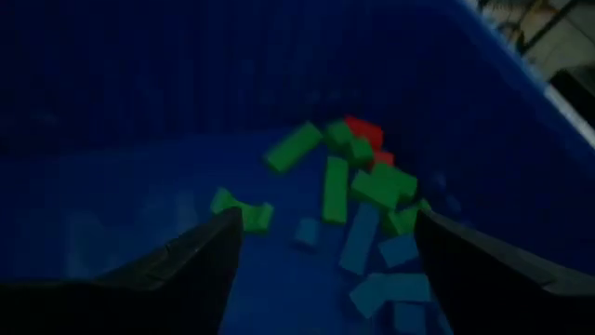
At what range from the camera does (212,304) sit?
8.3 centimetres

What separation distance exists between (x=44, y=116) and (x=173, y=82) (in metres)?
0.12

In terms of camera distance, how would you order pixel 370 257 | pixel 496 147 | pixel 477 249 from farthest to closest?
1. pixel 370 257
2. pixel 496 147
3. pixel 477 249

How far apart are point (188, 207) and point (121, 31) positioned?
17.9cm

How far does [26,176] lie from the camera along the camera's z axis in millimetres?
305

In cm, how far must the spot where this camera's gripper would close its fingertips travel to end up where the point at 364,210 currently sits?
26.7

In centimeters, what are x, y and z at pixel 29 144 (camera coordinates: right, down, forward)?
(-27.6, -2.4, 30.6)

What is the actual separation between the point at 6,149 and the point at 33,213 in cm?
7.4

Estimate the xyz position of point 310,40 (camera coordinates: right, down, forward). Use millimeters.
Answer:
(13, -134, 315)

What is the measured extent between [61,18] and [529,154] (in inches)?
15.40

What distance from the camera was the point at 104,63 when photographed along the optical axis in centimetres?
26.4

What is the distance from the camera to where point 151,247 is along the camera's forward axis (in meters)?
0.30

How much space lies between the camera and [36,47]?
0.23 m

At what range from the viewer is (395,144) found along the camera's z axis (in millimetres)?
404

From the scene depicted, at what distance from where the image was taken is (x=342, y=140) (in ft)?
1.32

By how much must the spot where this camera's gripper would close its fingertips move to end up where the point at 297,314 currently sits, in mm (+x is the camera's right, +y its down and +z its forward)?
(-12, 126, 187)

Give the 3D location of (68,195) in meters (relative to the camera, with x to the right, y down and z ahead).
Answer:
(-0.237, 0.028, 0.307)

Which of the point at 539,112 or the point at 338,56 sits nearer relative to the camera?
the point at 539,112

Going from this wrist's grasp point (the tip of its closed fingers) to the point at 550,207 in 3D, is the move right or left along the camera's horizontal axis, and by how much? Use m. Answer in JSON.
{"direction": "right", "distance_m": 0.201}

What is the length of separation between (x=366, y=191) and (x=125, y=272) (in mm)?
326

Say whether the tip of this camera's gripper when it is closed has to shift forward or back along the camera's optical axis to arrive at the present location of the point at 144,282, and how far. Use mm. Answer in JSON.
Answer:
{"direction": "back", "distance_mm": 52}

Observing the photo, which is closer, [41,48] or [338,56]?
[41,48]

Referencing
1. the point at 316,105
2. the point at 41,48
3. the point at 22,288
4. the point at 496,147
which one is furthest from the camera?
the point at 316,105

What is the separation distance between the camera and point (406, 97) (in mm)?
364

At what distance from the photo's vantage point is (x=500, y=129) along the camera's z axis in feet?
0.90

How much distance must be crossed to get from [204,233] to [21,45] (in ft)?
0.86

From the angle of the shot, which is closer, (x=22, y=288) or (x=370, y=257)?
(x=22, y=288)
